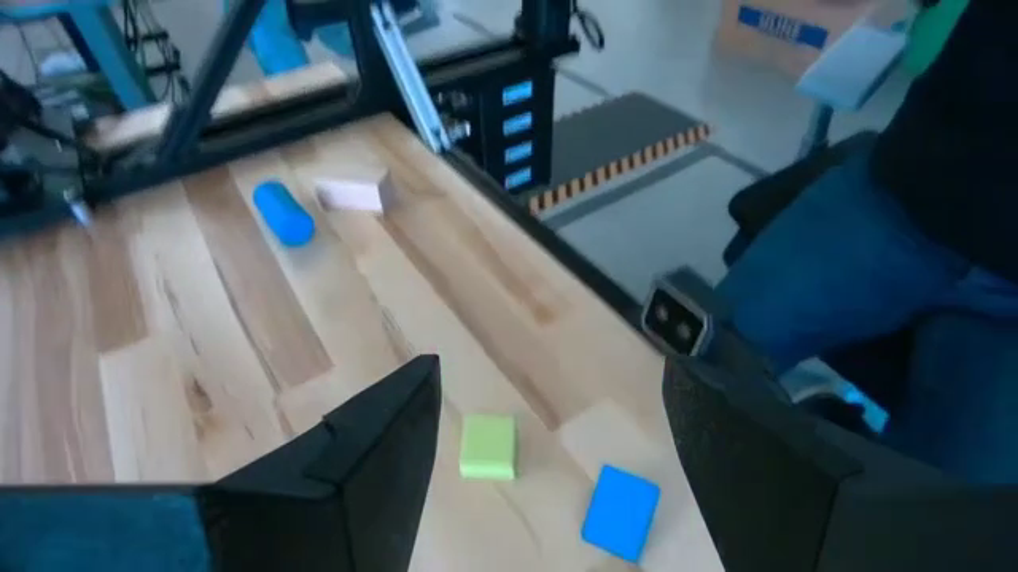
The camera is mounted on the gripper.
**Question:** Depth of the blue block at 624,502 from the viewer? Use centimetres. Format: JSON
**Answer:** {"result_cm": 25.1}

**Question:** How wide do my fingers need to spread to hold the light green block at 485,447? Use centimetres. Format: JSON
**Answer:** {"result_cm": 2.9}

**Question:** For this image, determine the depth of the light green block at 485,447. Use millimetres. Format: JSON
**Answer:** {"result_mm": 283}

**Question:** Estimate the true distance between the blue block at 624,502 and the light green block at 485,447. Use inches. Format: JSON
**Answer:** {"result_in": 3.1}

